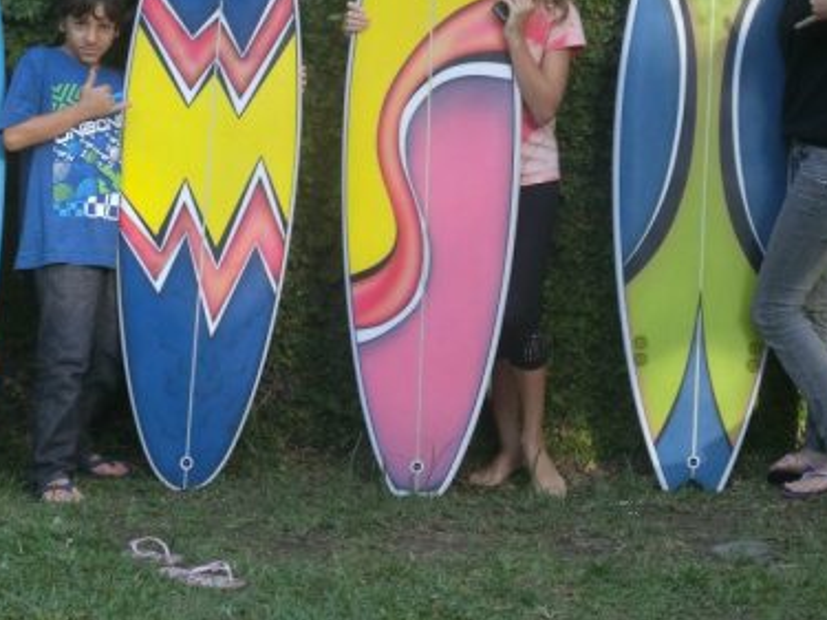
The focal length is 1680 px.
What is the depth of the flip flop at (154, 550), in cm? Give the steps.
Edges: (128, 541), (181, 558)
True span ≈ 11.8 cm
Apparent span = sqrt((181 - 128)^2 + (558 - 541)^2) = 56 px
Distance from the camera = focal length * true span / apparent span = 1680 * 11.8 / 56 = 354.0 cm
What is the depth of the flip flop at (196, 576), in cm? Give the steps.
Edges: (161, 574), (236, 574)
True span ≈ 15.4 cm
Apparent span = 236 - 161 = 75 px
Distance from the camera = focal length * true span / apparent span = 1680 * 15.4 / 75 = 345.0 cm
